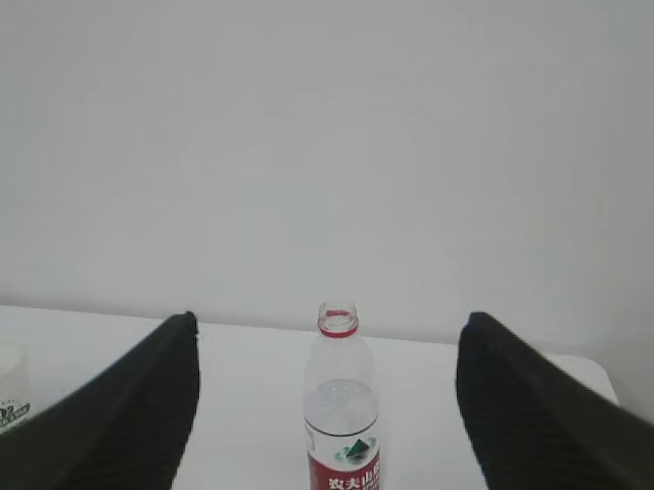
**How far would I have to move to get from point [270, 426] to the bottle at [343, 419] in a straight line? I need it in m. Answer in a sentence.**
The Euclidean distance from point [270, 426] to the bottle at [343, 419] measures 0.201 m.

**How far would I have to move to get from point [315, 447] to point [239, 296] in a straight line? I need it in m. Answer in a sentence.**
The Euclidean distance from point [315, 447] to point [239, 296] measures 0.352 m.

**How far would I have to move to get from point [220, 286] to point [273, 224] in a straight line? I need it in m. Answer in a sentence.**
The Euclidean distance from point [220, 286] to point [273, 224] measures 0.140 m.

